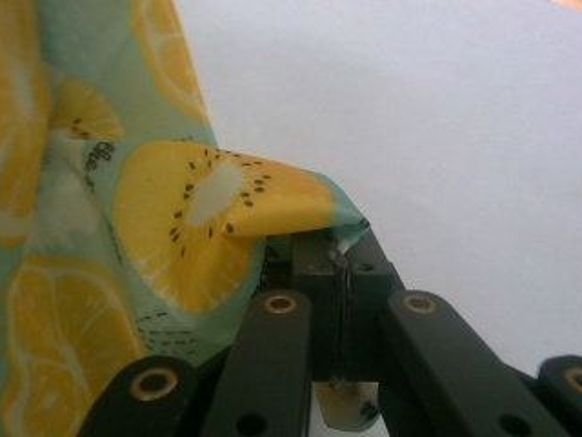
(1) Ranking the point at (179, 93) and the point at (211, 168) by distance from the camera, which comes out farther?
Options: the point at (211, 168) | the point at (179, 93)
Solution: the point at (179, 93)
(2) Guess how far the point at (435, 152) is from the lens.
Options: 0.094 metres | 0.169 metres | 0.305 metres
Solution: 0.169 metres
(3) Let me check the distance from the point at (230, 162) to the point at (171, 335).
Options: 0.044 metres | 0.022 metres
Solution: 0.044 metres
